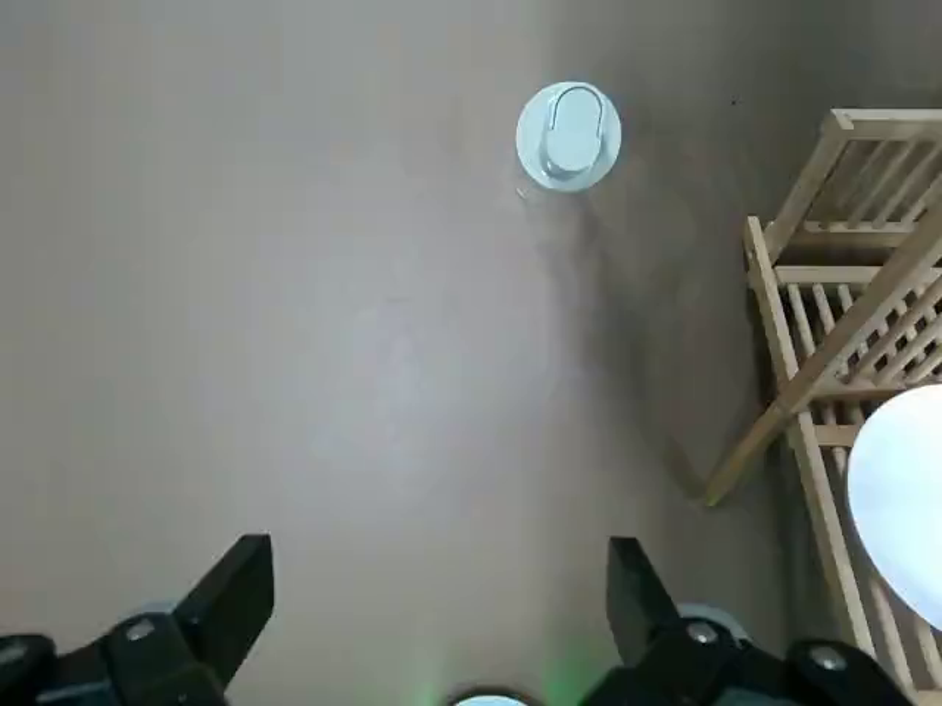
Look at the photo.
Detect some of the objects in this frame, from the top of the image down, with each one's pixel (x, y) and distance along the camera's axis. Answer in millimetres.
wooden dish rack: [845, 281]; 522 mm
white plate: [895, 459]; 416 mm

